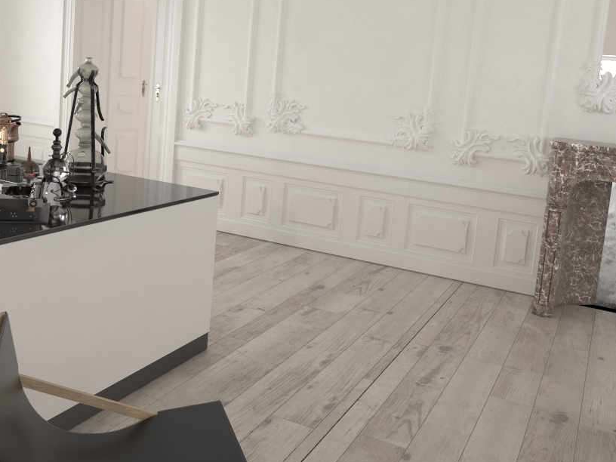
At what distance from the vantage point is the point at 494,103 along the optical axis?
5.09 metres

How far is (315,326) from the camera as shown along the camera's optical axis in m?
4.24

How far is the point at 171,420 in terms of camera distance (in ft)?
7.38

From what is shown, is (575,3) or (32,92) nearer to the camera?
(575,3)

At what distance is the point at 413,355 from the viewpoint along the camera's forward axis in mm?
3942

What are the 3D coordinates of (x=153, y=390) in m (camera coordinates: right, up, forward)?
(-0.73, -0.75, 3.27)

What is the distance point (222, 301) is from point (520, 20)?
3015mm

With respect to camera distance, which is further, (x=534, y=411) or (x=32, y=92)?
(x=32, y=92)

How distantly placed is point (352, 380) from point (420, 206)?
7.48 feet

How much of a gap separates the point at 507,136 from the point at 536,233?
778mm

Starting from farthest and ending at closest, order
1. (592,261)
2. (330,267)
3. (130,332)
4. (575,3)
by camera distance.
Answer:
(330,267)
(592,261)
(575,3)
(130,332)

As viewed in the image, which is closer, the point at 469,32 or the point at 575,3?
the point at 575,3

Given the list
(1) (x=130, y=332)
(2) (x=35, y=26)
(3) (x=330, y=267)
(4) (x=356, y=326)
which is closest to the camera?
(1) (x=130, y=332)

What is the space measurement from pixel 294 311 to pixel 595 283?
237 cm

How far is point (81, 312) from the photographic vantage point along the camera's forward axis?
9.20 feet

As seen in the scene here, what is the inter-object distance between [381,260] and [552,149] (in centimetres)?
176

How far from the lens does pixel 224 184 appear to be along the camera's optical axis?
20.6 feet

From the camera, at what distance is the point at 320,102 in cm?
572

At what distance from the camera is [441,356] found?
13.0ft

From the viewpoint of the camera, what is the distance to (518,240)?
17.0 feet

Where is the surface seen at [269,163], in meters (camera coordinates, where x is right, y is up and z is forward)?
(-0.35, 0.61, 6.01)

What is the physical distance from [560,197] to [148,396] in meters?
3.00

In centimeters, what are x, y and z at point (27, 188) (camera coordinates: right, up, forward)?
(-118, 18, 282)
